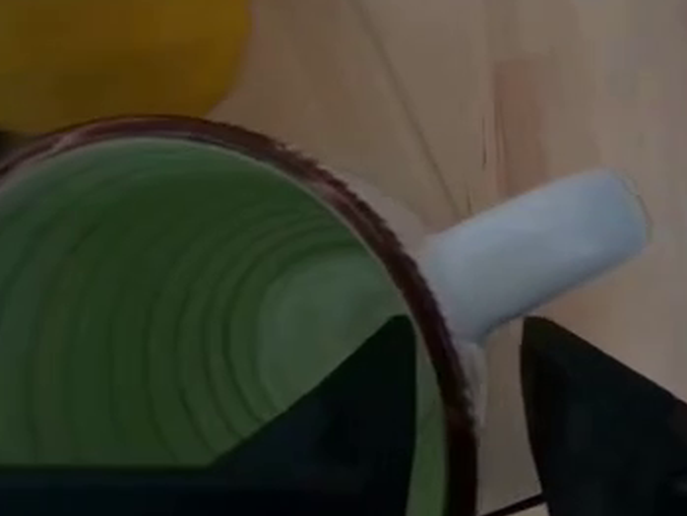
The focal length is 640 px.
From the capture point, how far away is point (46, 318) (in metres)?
0.134

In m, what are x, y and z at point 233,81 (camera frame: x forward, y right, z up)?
(0.200, -0.033, 0.054)

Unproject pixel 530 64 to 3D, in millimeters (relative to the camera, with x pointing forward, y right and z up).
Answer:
(311, 95, 98)

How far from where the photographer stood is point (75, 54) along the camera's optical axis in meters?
0.145

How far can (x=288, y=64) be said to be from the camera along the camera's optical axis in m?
0.196

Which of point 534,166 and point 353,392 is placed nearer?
point 353,392

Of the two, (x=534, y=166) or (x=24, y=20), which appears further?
(x=534, y=166)

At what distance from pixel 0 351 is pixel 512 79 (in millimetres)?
262

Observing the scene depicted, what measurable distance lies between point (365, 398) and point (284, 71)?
0.468 ft

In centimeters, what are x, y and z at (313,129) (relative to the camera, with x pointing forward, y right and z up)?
(19.3, -0.8, 3.9)

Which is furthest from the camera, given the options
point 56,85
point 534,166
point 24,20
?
point 534,166

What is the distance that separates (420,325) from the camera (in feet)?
0.291

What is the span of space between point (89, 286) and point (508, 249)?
0.089 m

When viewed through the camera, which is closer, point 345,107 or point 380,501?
point 380,501

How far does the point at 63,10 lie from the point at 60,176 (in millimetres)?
45

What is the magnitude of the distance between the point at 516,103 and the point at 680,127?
0.263 feet

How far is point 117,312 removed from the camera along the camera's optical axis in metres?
0.149

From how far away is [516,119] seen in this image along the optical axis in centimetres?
31.3

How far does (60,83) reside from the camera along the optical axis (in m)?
0.149

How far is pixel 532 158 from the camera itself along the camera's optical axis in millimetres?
311

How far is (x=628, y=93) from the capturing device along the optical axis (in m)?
0.297

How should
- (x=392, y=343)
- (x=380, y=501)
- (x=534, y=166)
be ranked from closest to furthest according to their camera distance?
(x=380, y=501) → (x=392, y=343) → (x=534, y=166)
